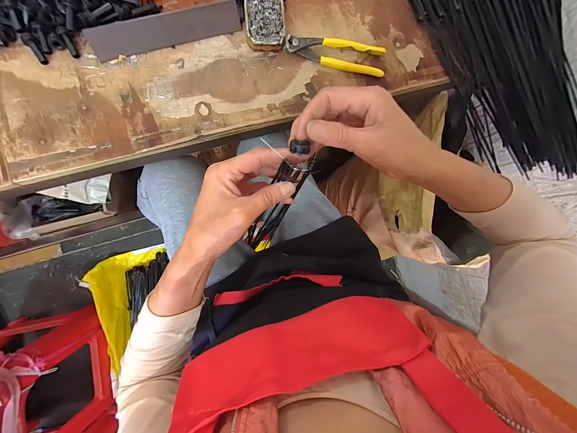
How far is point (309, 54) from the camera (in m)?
0.400
